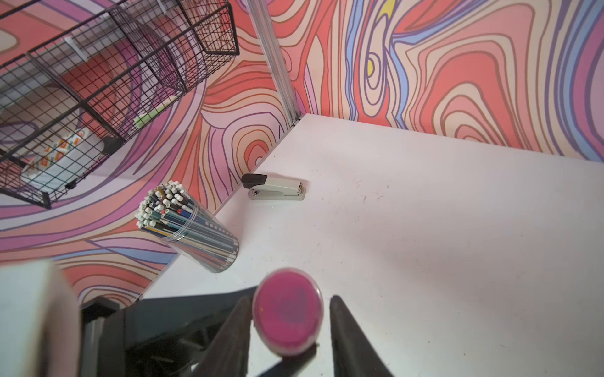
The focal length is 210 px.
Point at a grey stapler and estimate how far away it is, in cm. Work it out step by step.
Position in the image: (267, 187)
Edge pixels: (244, 186), (304, 187)
Size in pixels = sqrt((304 - 244)**2 + (187 - 186)**2) = 60 px
Real size ~ 14.3 cm
Depth = focal length * real size / size in pixels = 210 * 14.3 / 60 = 50.0 cm
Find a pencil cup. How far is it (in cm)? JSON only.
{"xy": [202, 240], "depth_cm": 37.8}
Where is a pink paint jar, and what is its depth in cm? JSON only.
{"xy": [288, 300], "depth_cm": 10.3}
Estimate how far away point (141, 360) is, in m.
0.100
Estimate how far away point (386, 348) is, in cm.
28.2
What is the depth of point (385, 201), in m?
0.412
